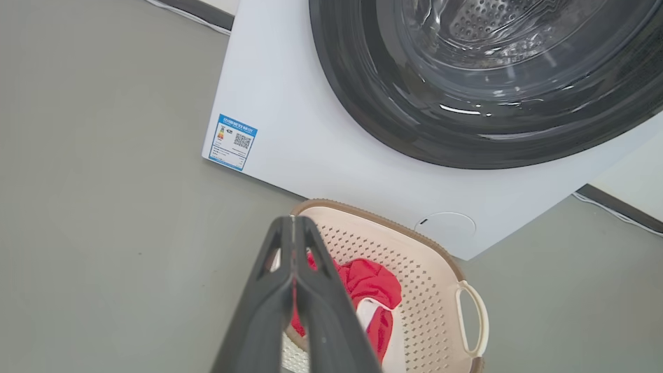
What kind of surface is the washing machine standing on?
A plain grey floor
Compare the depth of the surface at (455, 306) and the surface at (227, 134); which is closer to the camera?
the surface at (455, 306)
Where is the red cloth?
In the basket
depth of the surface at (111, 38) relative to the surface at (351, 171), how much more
0.153 m
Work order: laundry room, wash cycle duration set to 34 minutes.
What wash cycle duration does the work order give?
The work order gives a wash cycle duration of 34 minutes.
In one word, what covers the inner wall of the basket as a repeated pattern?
Holes
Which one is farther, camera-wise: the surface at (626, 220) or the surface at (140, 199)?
the surface at (626, 220)
